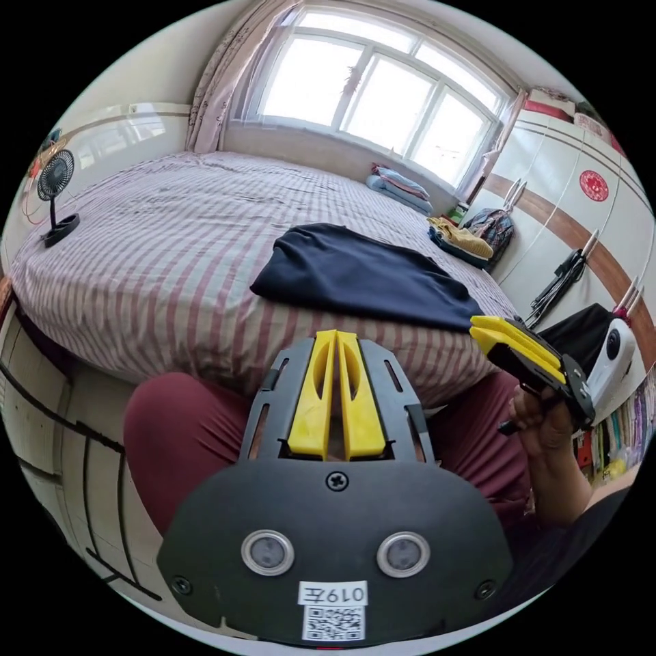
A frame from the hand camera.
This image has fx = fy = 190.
Q: what is distance of the surface at (470,215) to the camera
No need to be exact.
A: 1929 millimetres
Q: Is the separation between the surface at (220,339) and the camera under 200 millimetres? Yes or no?
A: no
Q: Which object, the surface at (175,357) or the surface at (445,215), has more distance to the camera?
A: the surface at (445,215)
Q: From where this photo was taken, how far away is the surface at (405,302)? No need to be exact.
A: 405 millimetres
Q: Tell me the distance from the viewpoint to the surface at (287,250). No need to be exact.
A: 350 millimetres
Q: Can you measure the surface at (445,215) to the surface at (455,179)? No need to be exact.
A: 808 millimetres
Q: is the camera less than 4000 millimetres away from the surface at (455,179)
Yes or no?
A: yes
